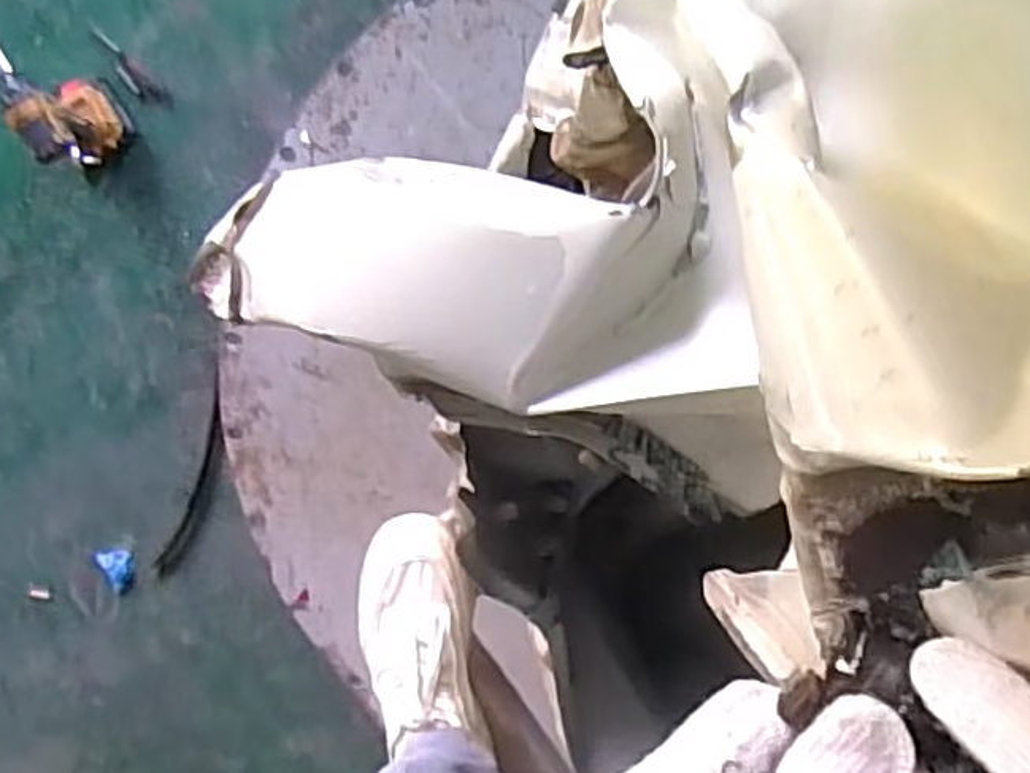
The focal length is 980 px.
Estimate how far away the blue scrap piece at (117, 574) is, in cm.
168.0
